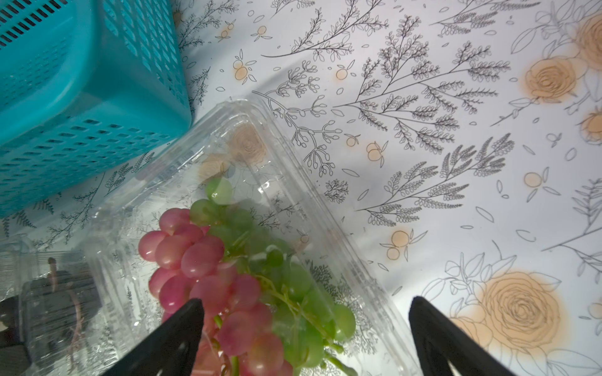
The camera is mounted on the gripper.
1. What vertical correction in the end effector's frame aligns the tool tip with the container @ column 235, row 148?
3.4 cm up.
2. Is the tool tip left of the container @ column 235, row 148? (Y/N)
N.
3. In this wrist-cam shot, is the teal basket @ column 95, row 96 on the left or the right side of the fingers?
left
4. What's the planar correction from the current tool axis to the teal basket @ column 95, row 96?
11.8 cm left, 7.9 cm up.
